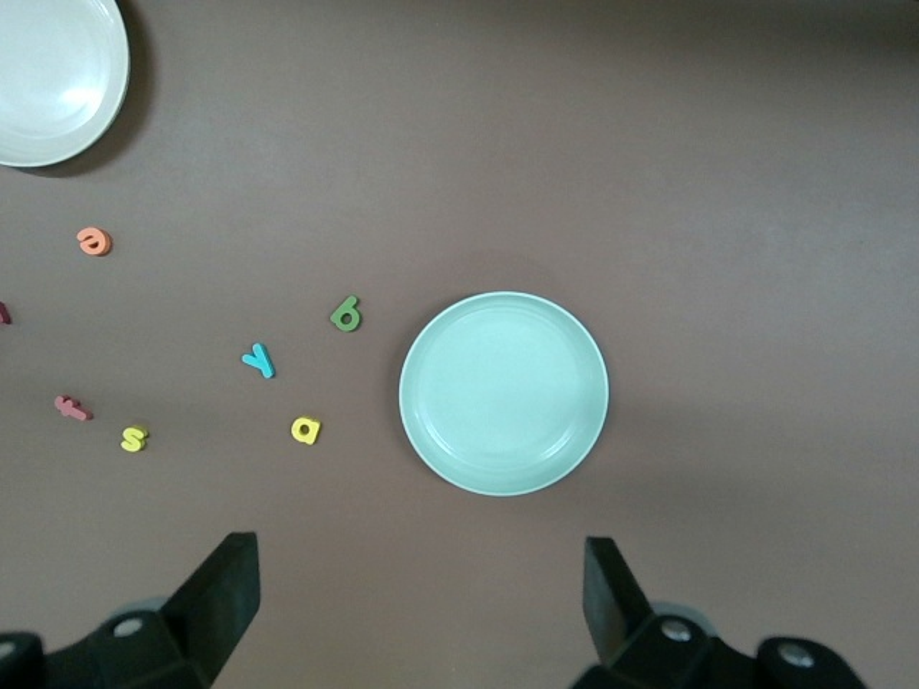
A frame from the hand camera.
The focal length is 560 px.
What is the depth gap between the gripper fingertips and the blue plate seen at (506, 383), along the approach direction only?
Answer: Approx. 383 millimetres
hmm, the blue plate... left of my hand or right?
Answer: Right
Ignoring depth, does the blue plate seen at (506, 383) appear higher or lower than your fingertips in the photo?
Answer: Higher
